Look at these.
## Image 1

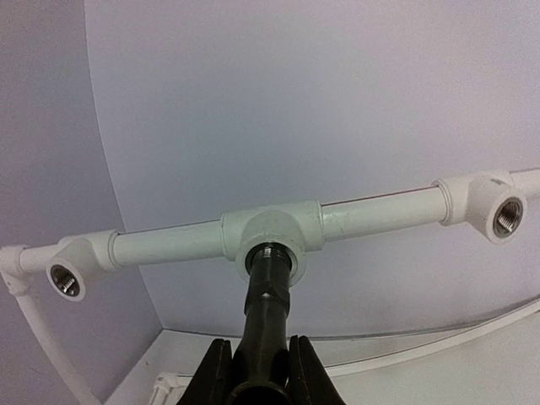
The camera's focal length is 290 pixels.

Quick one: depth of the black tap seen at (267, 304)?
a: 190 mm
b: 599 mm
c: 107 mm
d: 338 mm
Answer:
c
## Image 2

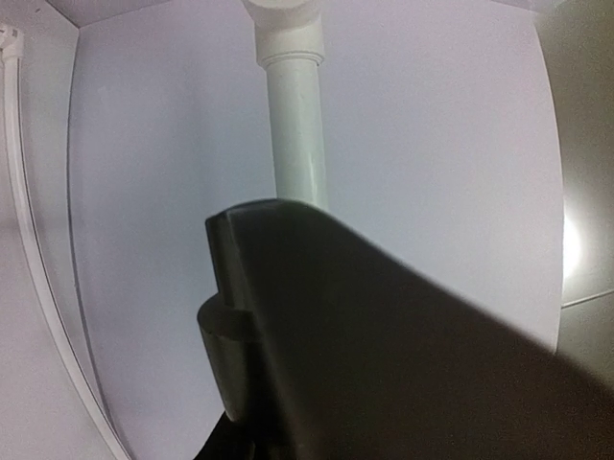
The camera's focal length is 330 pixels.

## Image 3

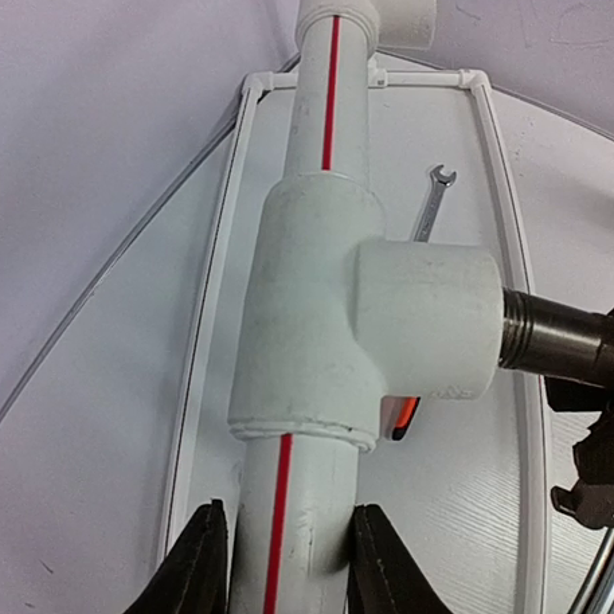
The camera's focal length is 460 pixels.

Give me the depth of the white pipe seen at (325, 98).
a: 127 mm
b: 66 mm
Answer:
a
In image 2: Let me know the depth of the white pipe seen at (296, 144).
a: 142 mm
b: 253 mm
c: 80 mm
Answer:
a
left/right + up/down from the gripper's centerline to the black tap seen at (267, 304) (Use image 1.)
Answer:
2 mm right, 6 mm up
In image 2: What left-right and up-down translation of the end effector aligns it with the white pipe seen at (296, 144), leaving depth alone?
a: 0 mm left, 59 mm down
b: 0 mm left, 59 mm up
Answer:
b
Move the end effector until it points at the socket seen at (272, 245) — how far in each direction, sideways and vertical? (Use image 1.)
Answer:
6 mm right, 0 mm up
